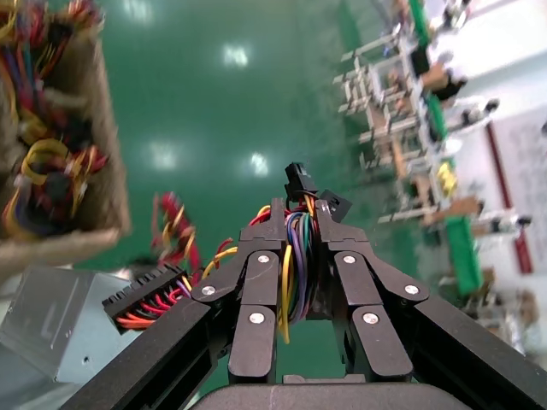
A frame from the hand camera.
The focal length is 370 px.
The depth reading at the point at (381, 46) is 4.34 m.
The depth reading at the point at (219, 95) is 2.19 m.
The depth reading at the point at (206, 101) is 2.09 m.
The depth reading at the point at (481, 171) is 5.38 m.
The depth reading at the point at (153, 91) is 1.79 m.
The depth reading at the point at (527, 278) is 5.25 m.
